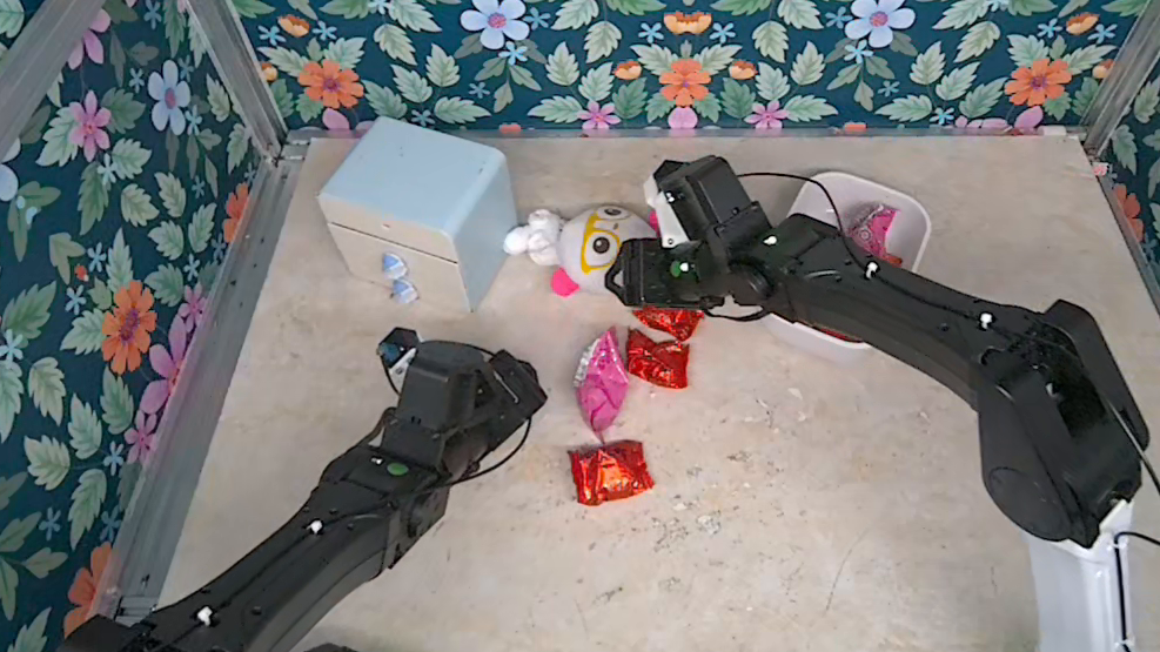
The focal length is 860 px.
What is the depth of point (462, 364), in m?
0.69
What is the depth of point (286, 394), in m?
0.98
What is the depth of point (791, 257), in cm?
67.5
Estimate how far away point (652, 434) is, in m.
0.95
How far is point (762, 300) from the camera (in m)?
0.69
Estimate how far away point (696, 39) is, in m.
1.14
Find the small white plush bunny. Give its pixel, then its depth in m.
(536, 235), 1.057 m
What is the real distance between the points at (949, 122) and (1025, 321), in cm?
75.7
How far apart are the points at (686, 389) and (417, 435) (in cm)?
36.9
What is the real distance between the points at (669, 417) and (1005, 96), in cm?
67.5
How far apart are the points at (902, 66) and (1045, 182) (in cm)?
25.6
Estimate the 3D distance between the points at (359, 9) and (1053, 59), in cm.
92.6
